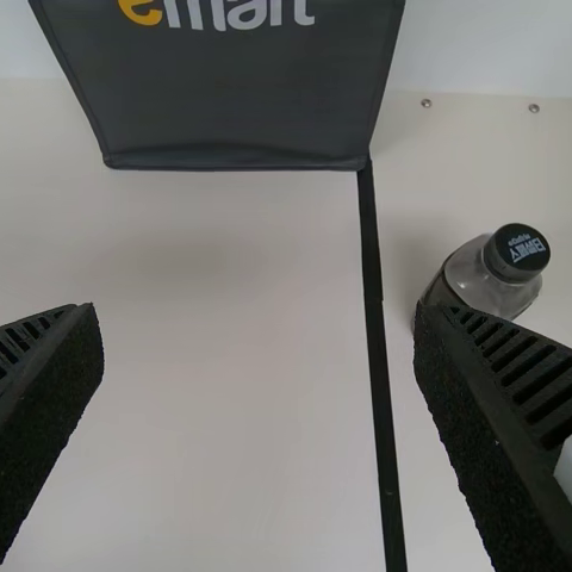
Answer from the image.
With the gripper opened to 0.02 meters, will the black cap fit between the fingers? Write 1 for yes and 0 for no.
0

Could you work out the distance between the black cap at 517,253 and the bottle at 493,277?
0.022 meters

